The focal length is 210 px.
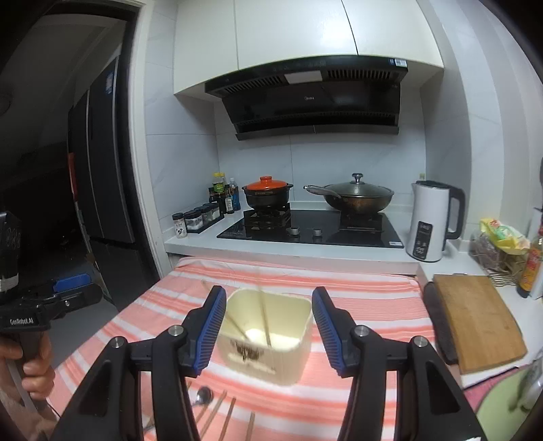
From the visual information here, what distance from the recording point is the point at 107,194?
2.893 ft

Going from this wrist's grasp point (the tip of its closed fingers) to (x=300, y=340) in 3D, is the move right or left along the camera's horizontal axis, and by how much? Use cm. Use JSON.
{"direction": "right", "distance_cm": 4.7}

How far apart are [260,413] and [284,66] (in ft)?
3.432

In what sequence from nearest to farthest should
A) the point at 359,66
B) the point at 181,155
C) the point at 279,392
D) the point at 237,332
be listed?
the point at 279,392
the point at 237,332
the point at 359,66
the point at 181,155

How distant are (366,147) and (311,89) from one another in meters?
0.429

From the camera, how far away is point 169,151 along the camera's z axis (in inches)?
34.08

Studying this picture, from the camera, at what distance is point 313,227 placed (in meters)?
0.880

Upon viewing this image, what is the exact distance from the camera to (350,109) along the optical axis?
0.796 meters

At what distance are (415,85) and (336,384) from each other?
4.302ft

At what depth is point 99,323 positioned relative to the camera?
4.388ft

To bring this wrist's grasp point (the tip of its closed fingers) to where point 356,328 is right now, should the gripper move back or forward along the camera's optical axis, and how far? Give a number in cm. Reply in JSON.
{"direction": "back", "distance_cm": 5.8}

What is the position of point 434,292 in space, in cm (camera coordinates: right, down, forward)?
(41.5, 14.6, 38.3)

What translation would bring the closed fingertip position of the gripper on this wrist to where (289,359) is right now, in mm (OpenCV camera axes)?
(32, 155, 147)

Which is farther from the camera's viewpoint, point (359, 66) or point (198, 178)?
point (198, 178)

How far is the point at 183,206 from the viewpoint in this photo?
99.8 centimetres

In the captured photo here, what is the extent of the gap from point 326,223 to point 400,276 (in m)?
0.434

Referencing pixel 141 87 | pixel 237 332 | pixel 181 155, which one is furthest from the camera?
pixel 181 155

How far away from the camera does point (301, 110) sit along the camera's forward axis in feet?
2.864

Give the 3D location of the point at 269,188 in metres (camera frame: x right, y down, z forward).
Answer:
(0.008, -0.200, 0.891)

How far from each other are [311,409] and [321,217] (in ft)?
2.819

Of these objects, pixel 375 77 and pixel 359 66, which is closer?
pixel 359 66

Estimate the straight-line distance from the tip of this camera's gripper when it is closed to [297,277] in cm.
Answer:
51.6

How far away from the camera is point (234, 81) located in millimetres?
718

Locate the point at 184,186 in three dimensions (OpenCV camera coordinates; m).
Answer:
(-0.433, -0.251, 1.000)

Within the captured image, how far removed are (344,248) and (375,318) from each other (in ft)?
0.976

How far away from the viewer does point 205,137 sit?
3.660 feet

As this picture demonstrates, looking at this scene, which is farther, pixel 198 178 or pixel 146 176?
pixel 198 178
